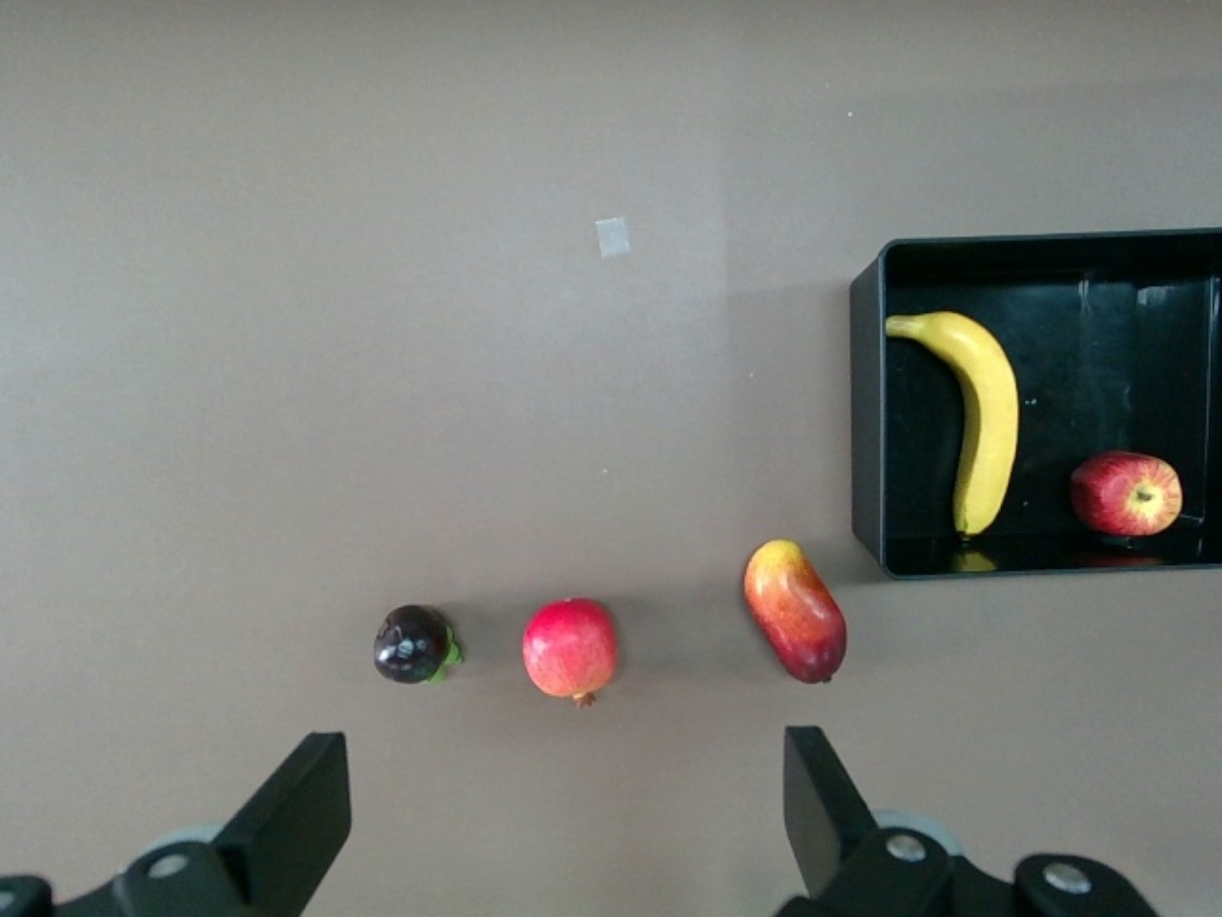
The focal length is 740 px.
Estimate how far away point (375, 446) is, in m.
0.62
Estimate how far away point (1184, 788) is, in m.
0.65
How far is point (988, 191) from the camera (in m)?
0.60
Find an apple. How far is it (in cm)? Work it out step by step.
Pixel: (1121, 491)
Endpoints: (1125, 451), (1125, 535)
Apparent size = 535 - 451 = 84 px
True size ≈ 6.7 cm
Depth = focal length · true size / apparent size = 740 · 6.7 / 84 = 59.0 cm
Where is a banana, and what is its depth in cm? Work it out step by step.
Pixel: (957, 339)
Endpoints: (936, 313), (1002, 502)
Apparent size = √((1002 - 936)² + (502 - 313)²) = 200 px
True size ≈ 16.1 cm
Depth = focal length · true size / apparent size = 740 · 16.1 / 200 = 59.6 cm
